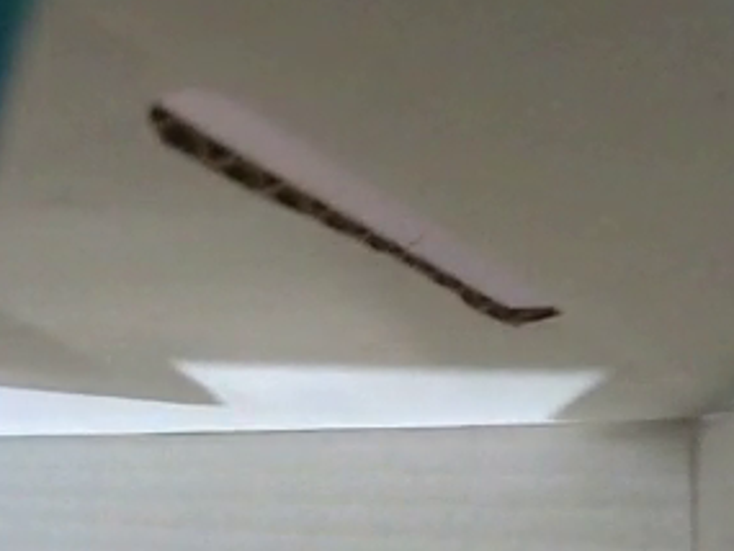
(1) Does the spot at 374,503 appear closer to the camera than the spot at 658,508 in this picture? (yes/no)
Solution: no
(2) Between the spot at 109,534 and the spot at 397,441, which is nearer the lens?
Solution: the spot at 397,441
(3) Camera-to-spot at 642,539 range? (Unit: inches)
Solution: Roughly 4.3 inches.
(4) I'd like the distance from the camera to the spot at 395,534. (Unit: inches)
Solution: Around 5.1 inches.
